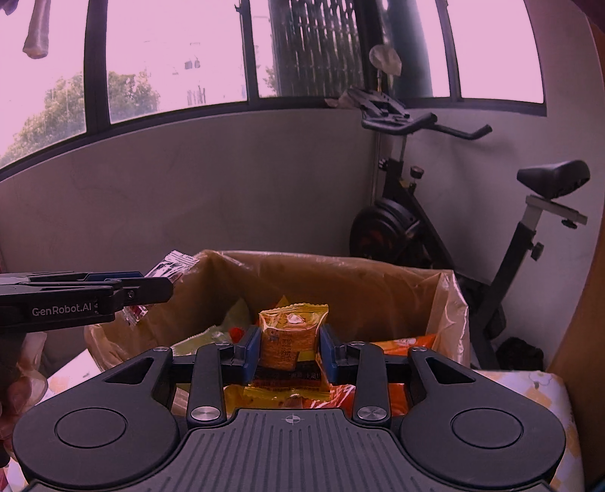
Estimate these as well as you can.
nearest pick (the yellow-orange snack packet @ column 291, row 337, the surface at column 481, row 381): surface at column 481, row 381
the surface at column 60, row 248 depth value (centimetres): 88
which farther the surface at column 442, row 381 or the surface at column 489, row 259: surface at column 489, row 259
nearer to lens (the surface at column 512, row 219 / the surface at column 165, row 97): surface at column 512, row 219
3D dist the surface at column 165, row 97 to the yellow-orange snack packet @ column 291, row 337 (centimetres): 130
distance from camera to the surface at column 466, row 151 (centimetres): 93
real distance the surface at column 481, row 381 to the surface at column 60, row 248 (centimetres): 131
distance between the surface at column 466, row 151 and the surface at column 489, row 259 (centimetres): 46
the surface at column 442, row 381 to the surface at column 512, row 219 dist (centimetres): 110
